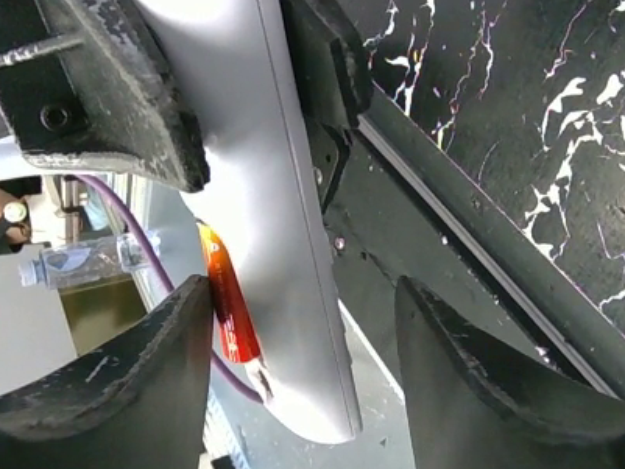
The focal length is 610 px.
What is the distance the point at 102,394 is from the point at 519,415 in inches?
2.03

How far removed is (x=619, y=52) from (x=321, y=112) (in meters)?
0.22

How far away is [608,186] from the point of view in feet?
0.91

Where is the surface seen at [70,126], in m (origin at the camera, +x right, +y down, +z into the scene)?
(-0.056, -0.025, 0.140)

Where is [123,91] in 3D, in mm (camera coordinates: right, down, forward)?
(-27, -21, 88)

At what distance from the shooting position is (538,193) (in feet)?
1.01

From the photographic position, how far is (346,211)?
1.489 ft

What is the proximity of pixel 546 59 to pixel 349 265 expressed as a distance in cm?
21.8

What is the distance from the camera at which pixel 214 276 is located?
0.13 m

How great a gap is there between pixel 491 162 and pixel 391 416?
214 millimetres

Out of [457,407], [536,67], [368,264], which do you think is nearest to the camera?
[457,407]

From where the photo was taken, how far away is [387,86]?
0.40 meters

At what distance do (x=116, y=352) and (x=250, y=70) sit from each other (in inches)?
1.91

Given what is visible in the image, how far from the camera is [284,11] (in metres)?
0.09

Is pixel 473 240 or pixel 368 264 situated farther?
pixel 368 264

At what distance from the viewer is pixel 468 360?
93mm

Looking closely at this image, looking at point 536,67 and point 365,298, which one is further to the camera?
point 365,298

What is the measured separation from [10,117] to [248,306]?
69 mm

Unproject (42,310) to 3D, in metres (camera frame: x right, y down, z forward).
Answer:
(-1.064, 0.300, 2.417)

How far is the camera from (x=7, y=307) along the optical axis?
2.35 m

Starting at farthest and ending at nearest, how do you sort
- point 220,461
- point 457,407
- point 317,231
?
point 220,461 → point 317,231 → point 457,407

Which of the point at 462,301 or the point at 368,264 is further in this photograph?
the point at 368,264

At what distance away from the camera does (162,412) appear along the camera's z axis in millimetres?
95
